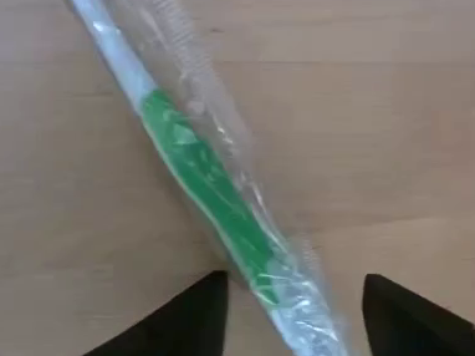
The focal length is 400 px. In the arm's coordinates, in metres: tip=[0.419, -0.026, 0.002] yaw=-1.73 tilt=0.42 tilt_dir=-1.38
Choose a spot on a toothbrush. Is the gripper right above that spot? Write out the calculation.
Toothbrush: at (284, 288)
Spot straight below the gripper: (293, 289)
Error right in the image: about -0.005 m
Error up in the image: about 0.003 m
Image right, in the arm's axes = (cos(yaw), sin(yaw)) = (cos(-1.73), sin(-1.73)) = (-0.159, -0.987)
Image up, in the arm's axes = (-sin(yaw), cos(yaw)) = (0.987, -0.159)
Move = error right * image right + error up * image up = -0.005 * (-0.159, -0.987) + 0.003 * (0.987, -0.159) = (0.004, 0.004) m
New position = tip + move = (0.419, -0.026) + (0.004, 0.004) = (0.423, -0.022) m
Distance to move = sqrt(0.004^2 + 0.004^2) = 0.006 m
Lined up (within 0.02 m)? 0.006 < 0.02, so yes
